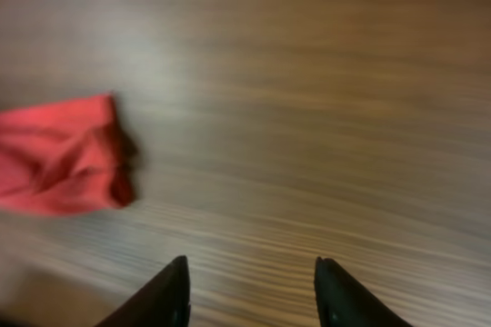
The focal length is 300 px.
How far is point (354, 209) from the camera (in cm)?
30.3
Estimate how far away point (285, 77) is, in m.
0.300
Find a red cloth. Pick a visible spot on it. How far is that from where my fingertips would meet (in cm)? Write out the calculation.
Where the fingertips would meet: pixel (258, 270), depth ≈ 9.5 cm
Red cloth: pixel (46, 158), depth ≈ 36.1 cm
Forward = object depth - fingertip depth = 36.1 - 9.5 = 26.6 cm
Right of the fingertips ≈ -26.2 cm
Down from the fingertips ≈ -4.0 cm
Total distance = √(forward² + right² + down²) = √(26.6² + (-26.2)² + (-4.0)²) = 37.5 cm
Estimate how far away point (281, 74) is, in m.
0.300
